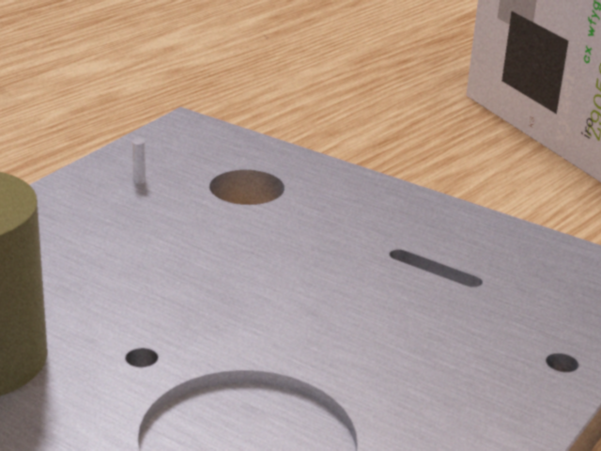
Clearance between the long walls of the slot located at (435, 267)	0.7 cm
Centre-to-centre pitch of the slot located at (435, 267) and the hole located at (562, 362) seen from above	5.5 cm
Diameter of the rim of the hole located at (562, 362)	0.9 cm
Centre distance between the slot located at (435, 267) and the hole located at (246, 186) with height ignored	7.6 cm
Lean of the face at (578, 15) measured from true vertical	0 deg
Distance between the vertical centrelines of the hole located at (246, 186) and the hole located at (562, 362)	12.9 cm
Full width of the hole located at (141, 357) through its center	0.9 cm
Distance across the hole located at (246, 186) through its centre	2.6 cm
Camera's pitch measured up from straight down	60 deg
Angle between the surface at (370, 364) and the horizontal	0 deg
